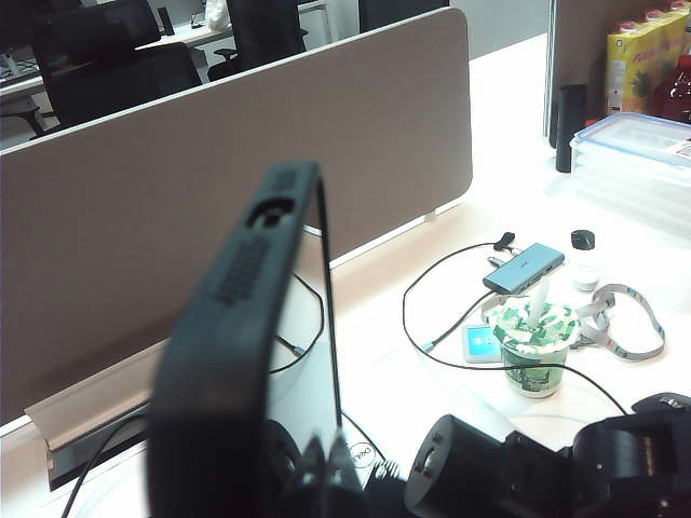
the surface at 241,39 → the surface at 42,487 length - 320 cm.
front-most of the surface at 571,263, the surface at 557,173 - The surface at 571,263.
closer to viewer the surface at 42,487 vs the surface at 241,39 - The surface at 42,487.
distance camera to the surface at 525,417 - 55 cm.
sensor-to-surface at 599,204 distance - 86 cm.
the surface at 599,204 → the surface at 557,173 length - 15 cm.
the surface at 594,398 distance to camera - 56 cm.
